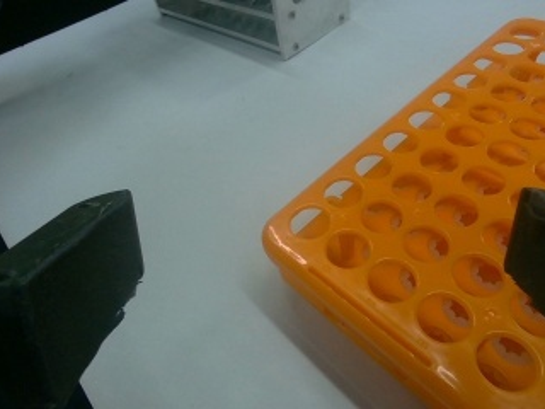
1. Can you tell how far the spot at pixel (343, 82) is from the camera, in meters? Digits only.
0.320
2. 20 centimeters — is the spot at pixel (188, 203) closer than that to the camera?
no
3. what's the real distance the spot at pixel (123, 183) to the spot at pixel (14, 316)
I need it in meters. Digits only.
0.246
